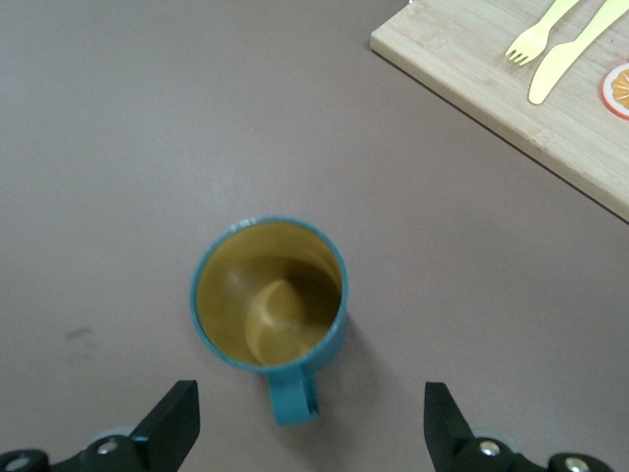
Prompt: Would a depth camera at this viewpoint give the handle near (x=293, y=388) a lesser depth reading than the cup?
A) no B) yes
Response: B) yes

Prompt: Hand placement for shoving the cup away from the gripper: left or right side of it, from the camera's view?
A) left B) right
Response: B) right

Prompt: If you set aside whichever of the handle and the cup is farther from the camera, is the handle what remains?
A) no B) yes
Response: B) yes

